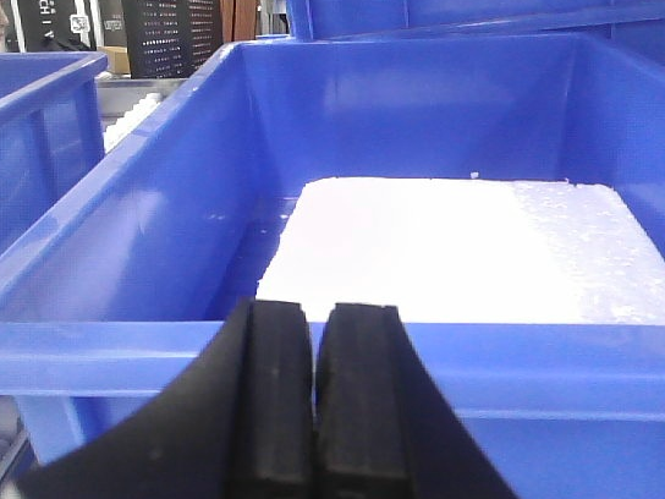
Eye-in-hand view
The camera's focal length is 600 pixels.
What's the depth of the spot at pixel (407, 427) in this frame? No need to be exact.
8 cm
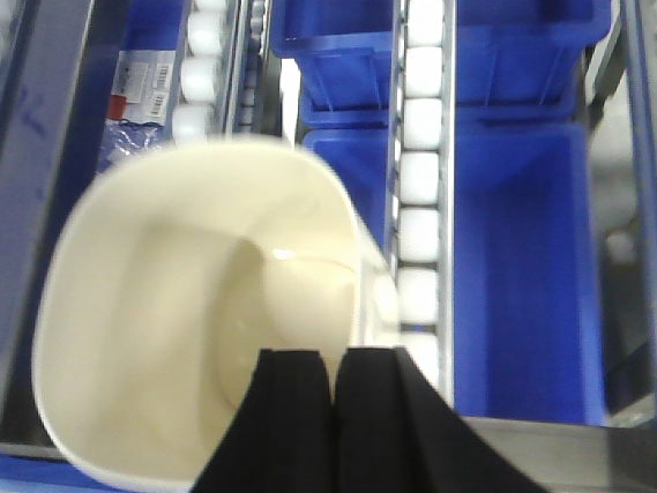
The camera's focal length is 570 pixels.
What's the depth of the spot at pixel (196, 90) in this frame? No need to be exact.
38 cm
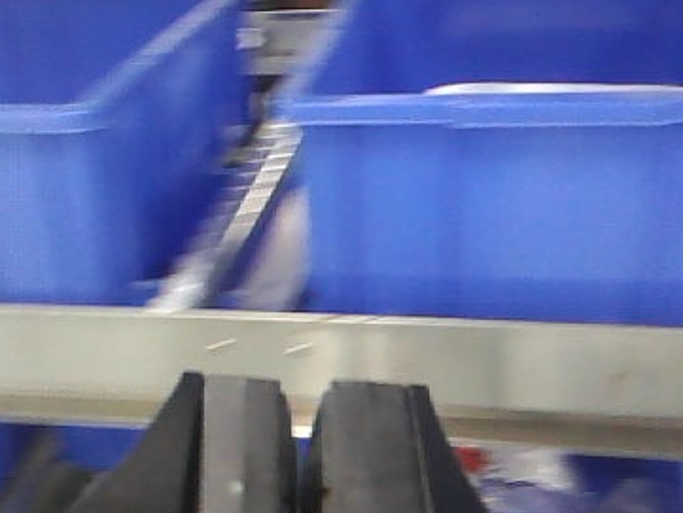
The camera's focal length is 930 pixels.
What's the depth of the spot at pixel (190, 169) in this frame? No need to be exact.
87 cm
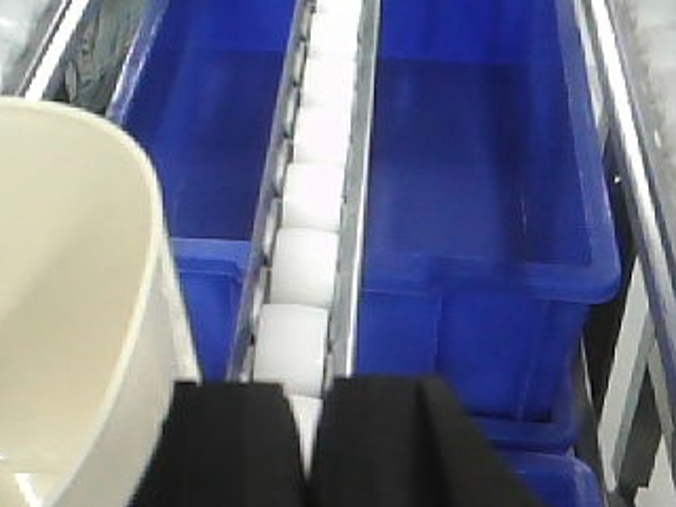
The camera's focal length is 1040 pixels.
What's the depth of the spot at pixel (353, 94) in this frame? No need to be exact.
43 cm
